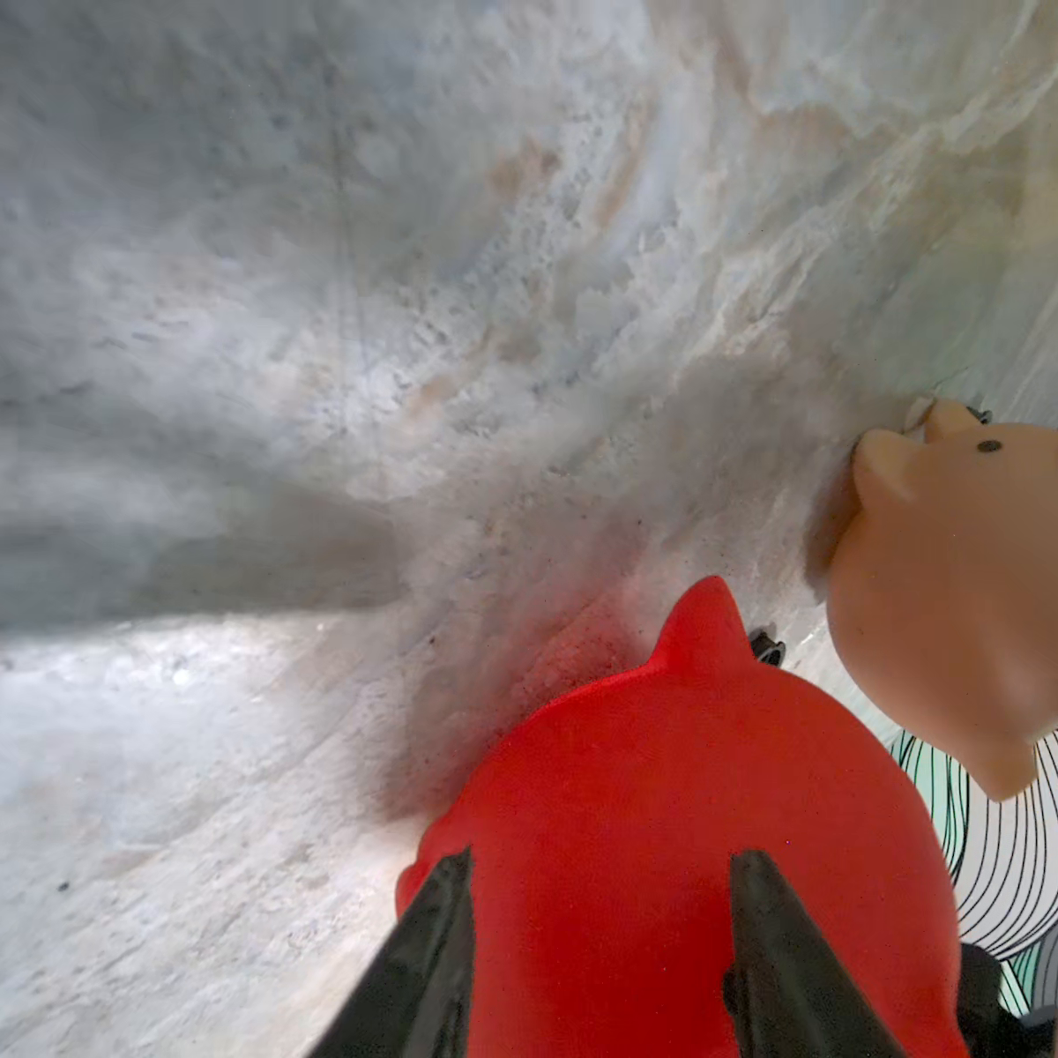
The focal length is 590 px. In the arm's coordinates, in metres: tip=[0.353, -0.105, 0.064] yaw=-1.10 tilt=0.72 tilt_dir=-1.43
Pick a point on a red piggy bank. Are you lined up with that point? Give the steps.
Red piggy bank: at (678, 826)
Spot straight below the gripper: (438, 660)
Offset right in the picture: about 0.020 m
Offset up in the picture: about -0.008 m
Picture right, in the arm's axes = (cos(yaw), sin(yaw)) = (cos(-1.10), sin(-1.10)) = (0.454, -0.891)
Picture up, in the arm's axes = (-sin(yaw), cos(yaw)) = (0.891, 0.454)
Move = offset right * picture right + offset up * picture up = 0.020 * (0.454, -0.891) + (-0.008) * (0.891, 0.454) = (0.002, -0.021) m
New position = tip + move = (0.353, -0.105) + (0.002, -0.021) = (0.355, -0.126) m
Distance to move = sqrt(0.002^2 + (-0.021)^2) = 0.021 m
Lined up (within 0.02 m)? 0.021 >= 0.02, so no
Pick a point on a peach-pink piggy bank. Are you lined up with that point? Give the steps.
Peach-pink piggy bank: at (1000, 588)
Spot straight below the gripper: (438, 660)
Offset right in the picture: about 0.157 m
Offset up in the picture: about -0.029 m, ignoring height (the point only appears above the landing spot because of the viewpoint)
Picture right, in the arm's axes = (cos(yaw), sin(yaw)) = (cos(-1.10), sin(-1.10)) = (0.454, -0.891)
Picture up, in the arm's axes = (-sin(yaw), cos(yaw)) = (0.891, 0.454)
Move = offset right * picture right + offset up * picture up = 0.157 * (0.454, -0.891) + (-0.029) * (0.891, 0.454) = (0.045, -0.153) m
New position = tip + move = (0.353, -0.105) + (0.045, -0.153) = (0.398, -0.258) m
Distance to move = sqrt(0.045^2 + (-0.153)^2) = 0.159 m
Lined up (within 0.02 m)? 0.159 >= 0.02, so no
